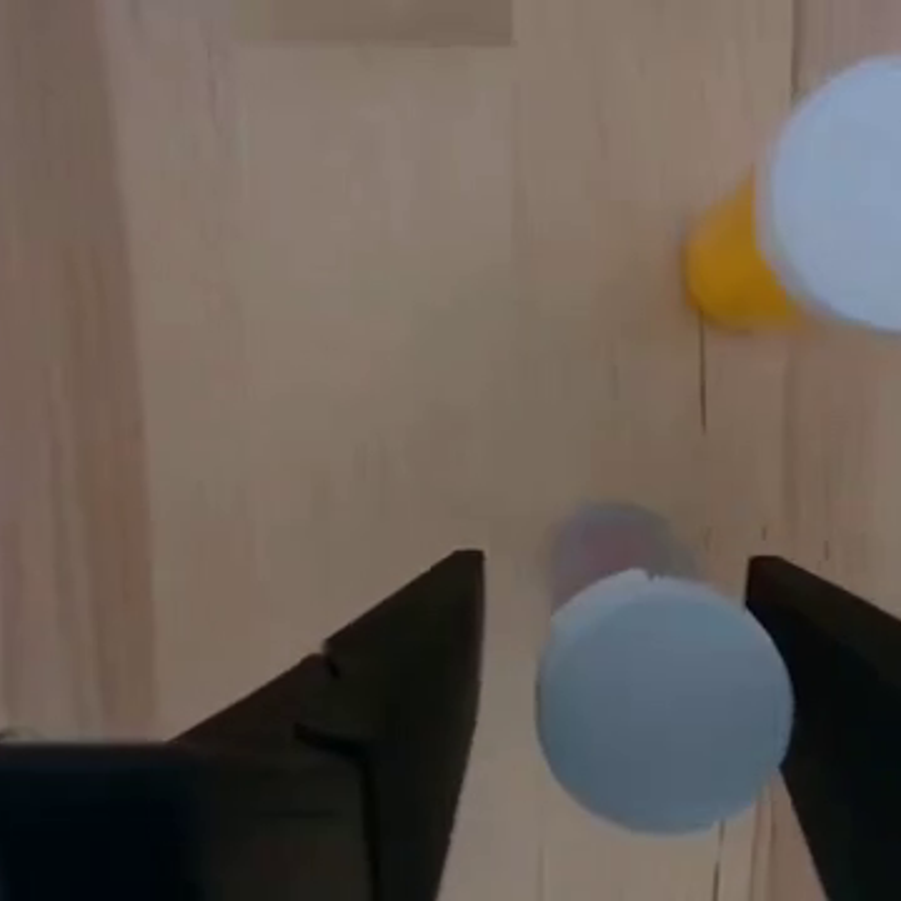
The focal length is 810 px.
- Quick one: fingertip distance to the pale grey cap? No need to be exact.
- 31mm
